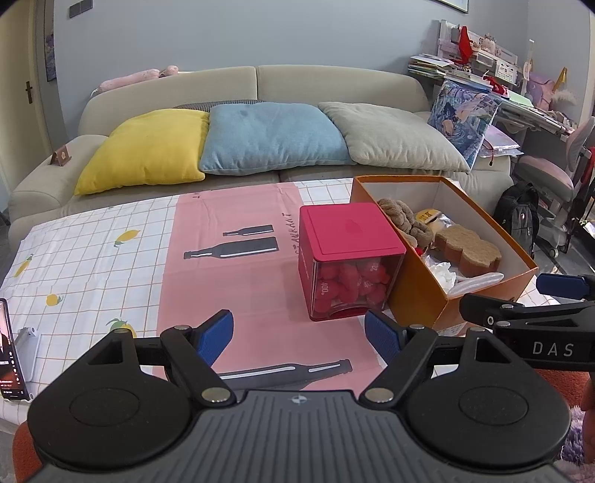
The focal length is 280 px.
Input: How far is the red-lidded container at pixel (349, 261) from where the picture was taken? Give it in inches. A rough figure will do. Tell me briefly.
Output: Depth: 12 inches.
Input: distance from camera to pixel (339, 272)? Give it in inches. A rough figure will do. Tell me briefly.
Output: 13 inches from the camera.
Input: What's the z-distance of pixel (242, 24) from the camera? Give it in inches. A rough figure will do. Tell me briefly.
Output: Approximately 43 inches.
